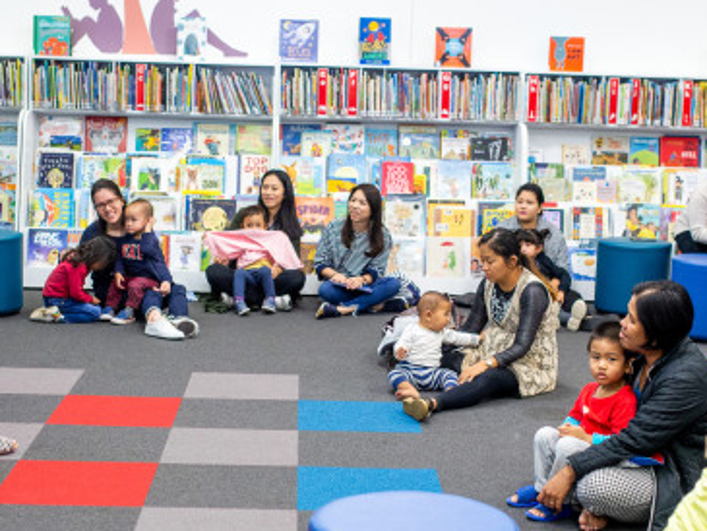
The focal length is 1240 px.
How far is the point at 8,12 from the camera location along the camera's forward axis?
28.8 ft

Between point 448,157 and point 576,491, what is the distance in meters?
5.15

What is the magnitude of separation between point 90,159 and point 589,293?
3.69 metres

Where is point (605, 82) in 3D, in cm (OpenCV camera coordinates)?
(178, -129, 879)

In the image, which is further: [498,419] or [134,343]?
[134,343]

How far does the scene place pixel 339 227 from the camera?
27.7 ft

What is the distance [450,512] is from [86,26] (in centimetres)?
674

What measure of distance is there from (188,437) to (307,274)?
3.72 m

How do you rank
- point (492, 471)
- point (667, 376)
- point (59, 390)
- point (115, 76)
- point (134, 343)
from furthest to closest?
point (115, 76) → point (134, 343) → point (59, 390) → point (492, 471) → point (667, 376)

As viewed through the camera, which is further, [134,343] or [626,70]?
[626,70]

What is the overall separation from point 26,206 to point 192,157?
1.21m

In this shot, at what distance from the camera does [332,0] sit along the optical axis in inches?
349

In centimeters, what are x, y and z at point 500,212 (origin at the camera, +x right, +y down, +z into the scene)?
(105, -38, 884)

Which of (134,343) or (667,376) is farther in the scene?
(134,343)

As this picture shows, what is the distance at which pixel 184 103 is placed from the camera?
872 cm

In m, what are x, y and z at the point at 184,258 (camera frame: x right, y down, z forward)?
(-1.19, -0.05, 8.78)

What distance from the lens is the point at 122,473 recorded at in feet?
15.1

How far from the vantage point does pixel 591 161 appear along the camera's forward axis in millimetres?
9074

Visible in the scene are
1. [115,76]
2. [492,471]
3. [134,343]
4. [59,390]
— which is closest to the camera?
[492,471]

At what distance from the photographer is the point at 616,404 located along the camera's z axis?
14.4ft

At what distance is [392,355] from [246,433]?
1566 mm

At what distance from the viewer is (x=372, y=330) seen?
767 centimetres

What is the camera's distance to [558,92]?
880cm
